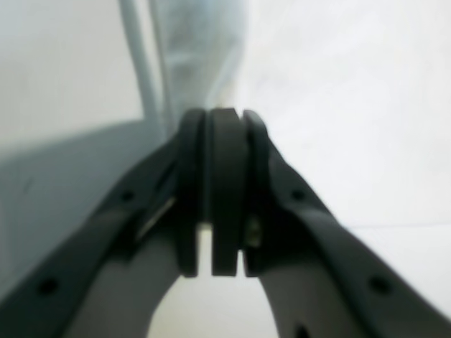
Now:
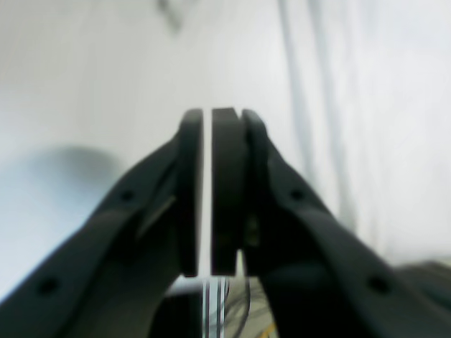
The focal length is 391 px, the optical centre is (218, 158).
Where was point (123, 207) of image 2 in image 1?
on the gripper
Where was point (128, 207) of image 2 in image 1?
on the gripper
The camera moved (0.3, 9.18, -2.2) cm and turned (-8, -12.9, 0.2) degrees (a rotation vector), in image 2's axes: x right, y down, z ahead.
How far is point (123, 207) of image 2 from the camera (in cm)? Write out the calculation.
In image 1: it moves with the camera, so can't triangulate
Estimated depth ~ 8.3 cm
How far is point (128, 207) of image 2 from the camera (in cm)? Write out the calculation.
In image 1: it moves with the camera, so can't triangulate
Estimated depth ~ 8.3 cm
